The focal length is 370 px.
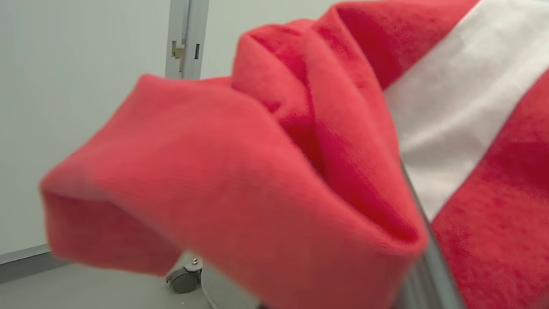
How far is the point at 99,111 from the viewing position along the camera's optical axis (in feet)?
2.58

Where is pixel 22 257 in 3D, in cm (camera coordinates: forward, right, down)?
(82.2, -48.3, 19.8)

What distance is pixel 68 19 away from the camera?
691 millimetres

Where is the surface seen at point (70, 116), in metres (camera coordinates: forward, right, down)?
(0.764, -0.377, -0.074)

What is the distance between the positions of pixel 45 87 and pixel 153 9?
0.24 meters

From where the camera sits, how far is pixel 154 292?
0.85m

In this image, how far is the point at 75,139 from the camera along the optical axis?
785mm

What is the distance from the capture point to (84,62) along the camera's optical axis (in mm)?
736

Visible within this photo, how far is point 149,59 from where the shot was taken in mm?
802

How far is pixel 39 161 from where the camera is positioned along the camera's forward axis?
0.77 metres

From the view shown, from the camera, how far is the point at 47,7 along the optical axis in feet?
2.19

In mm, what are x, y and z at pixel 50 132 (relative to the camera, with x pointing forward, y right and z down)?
(754, -405, -43)

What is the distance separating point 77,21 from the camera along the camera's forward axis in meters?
0.70
